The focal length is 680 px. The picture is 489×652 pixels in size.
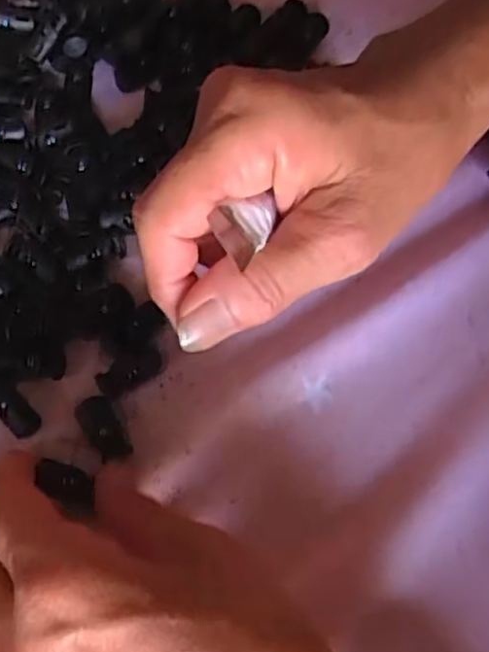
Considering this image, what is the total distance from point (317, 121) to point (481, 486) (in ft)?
0.501

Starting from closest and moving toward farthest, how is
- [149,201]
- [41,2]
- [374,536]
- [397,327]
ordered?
[149,201]
[374,536]
[397,327]
[41,2]

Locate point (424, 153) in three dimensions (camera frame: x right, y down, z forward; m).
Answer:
(0.055, -0.054, 0.226)

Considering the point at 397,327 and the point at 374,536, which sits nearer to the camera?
the point at 374,536

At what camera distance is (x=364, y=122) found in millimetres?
218

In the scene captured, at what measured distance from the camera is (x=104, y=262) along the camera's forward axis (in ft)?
0.952

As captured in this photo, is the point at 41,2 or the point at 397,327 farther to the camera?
the point at 41,2

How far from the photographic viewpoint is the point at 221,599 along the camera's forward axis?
0.594ft

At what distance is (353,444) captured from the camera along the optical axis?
27.7 cm

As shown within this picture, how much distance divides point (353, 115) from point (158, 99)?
139 mm

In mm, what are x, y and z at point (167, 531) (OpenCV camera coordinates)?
(-25, 65, 212)

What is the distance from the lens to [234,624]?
6.87 inches

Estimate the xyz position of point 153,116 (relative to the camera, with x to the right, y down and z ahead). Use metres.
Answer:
(-0.045, -0.099, 0.319)

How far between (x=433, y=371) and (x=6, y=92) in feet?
0.767

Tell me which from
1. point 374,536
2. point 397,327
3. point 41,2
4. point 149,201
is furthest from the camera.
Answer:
point 41,2

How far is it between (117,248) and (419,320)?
13.1 centimetres

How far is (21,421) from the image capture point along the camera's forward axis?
25.9cm

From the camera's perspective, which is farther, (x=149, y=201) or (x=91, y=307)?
(x=91, y=307)

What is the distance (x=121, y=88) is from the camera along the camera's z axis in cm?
33.3

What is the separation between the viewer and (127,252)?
29.6 cm

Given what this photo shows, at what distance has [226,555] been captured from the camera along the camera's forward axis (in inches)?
7.83

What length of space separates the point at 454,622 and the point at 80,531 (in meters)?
0.145
